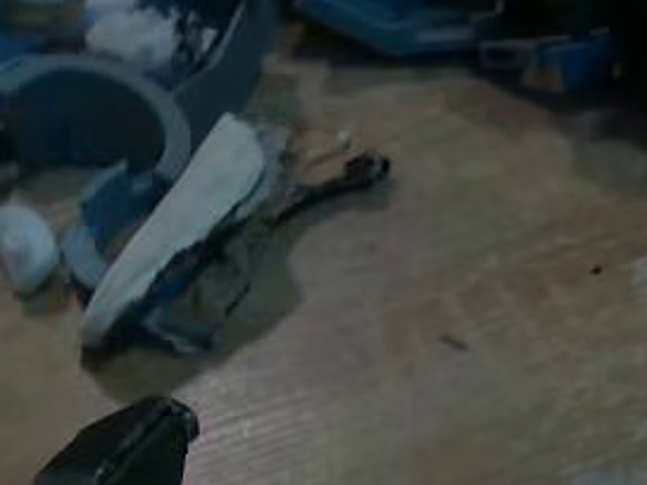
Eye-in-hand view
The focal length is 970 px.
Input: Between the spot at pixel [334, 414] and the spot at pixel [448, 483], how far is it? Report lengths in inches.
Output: 1.6 inches
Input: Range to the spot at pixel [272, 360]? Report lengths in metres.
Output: 0.289 metres
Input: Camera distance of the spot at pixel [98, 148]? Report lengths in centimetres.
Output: 37.1 centimetres
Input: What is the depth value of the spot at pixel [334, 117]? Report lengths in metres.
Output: 0.392 metres
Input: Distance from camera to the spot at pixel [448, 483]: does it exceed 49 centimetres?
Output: no
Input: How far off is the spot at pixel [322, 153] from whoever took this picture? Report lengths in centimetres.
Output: 35.7 centimetres
